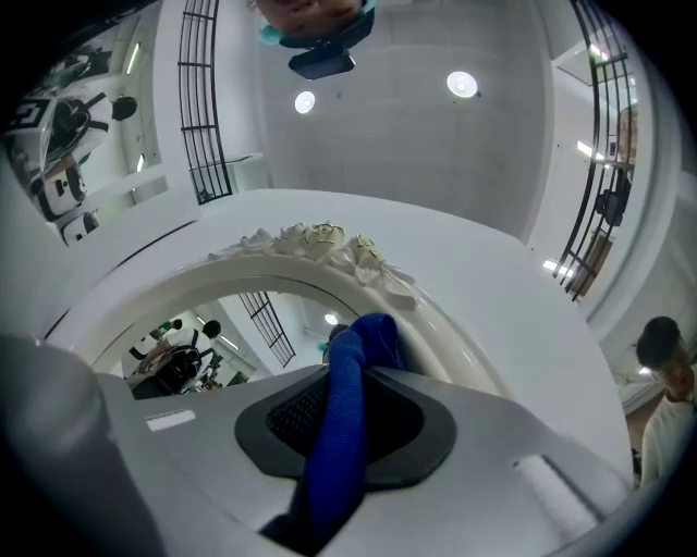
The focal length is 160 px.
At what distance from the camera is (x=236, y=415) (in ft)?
0.142

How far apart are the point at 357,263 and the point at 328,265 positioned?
0.111 ft

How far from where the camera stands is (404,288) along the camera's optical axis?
13.3 cm

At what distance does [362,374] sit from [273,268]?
0.593 feet

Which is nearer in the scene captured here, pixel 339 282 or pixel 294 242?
pixel 339 282

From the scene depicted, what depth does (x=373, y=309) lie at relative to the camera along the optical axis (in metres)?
0.136

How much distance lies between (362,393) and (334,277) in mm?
113

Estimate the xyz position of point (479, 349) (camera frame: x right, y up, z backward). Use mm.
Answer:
(87, -45, -87)

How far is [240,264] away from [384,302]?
0.210m

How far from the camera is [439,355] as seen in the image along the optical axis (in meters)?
0.089

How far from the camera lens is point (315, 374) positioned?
8.7 centimetres

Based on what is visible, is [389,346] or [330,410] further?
[389,346]

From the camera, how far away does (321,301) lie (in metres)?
0.200

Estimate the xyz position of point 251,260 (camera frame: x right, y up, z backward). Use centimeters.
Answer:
(-13.8, 3.0, -21.5)

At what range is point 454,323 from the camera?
0.106m

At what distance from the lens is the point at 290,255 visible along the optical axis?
206 mm

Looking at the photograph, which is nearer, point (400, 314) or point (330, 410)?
point (330, 410)
